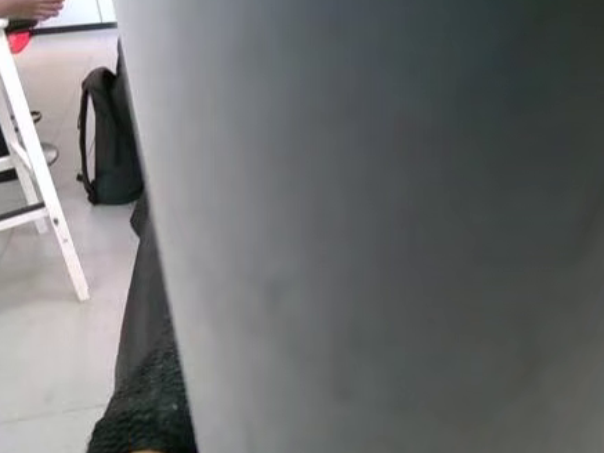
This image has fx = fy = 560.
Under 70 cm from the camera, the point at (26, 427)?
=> Nope.
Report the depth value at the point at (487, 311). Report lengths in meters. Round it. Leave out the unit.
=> 0.05
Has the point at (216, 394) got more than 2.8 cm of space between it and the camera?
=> Yep.
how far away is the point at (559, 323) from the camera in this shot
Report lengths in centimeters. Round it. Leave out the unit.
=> 5
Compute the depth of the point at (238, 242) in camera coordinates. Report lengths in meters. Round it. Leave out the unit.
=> 0.06
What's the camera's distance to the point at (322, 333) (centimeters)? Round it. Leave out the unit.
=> 6
